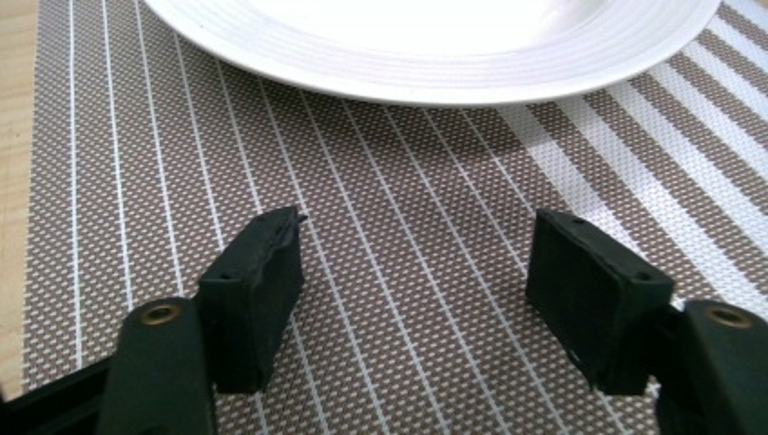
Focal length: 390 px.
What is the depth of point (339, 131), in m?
0.13
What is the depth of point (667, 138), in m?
0.14
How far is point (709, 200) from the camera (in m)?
0.12
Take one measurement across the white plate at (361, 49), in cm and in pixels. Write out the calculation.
Physical size ≈ 12.4 cm
Edge pixels: (209, 52), (676, 52)
Apparent size = 676 - 209 = 467 px
